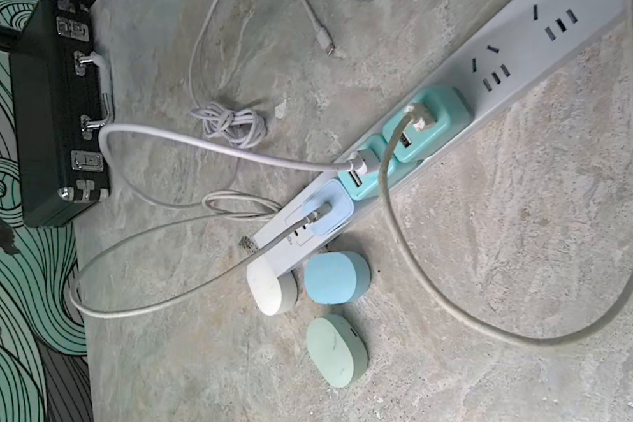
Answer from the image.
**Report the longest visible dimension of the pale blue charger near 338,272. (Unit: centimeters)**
5.9 centimeters.

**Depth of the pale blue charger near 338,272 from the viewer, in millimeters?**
352 millimeters.

